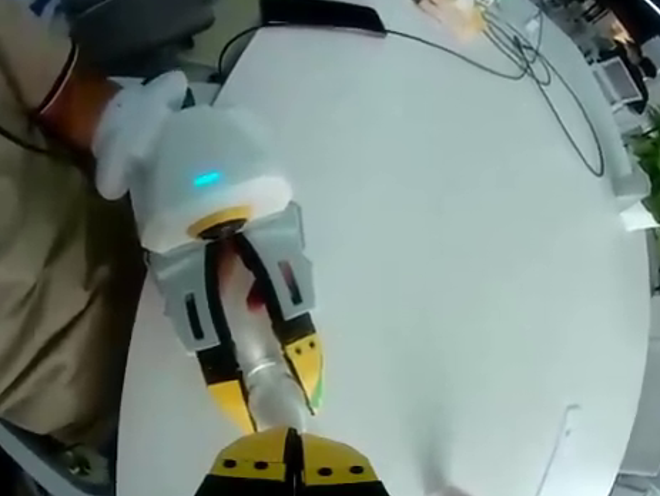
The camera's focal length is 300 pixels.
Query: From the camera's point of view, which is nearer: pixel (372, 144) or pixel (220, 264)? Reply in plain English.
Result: The closer one is pixel (220, 264).
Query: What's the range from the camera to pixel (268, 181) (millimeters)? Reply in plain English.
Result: Roughly 109 mm.
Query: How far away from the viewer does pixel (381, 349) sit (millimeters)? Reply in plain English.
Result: It's about 240 mm away.
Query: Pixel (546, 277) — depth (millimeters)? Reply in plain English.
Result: The depth is 328 mm.
